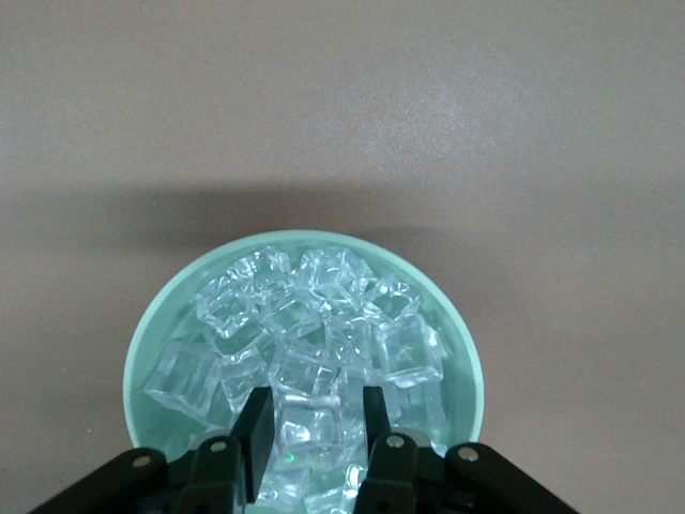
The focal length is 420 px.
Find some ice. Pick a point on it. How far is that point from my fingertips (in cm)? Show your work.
Where the fingertips would meet: at (317, 409), depth ≈ 16.4 cm
Ice: at (408, 347), depth ≈ 16.9 cm
Forward = object depth − fingertip depth = 16.9 − 16.4 = 0.5 cm
Right of the fingertips ≈ 3.7 cm
Down from the fingertips ≈ -2.4 cm
Distance = √(forward² + right² + down²) = √(0.5² + 3.7² + (-2.4)²) = 4.4 cm
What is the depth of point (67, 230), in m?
0.20
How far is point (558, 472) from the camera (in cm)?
22.1
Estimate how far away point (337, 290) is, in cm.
17.2
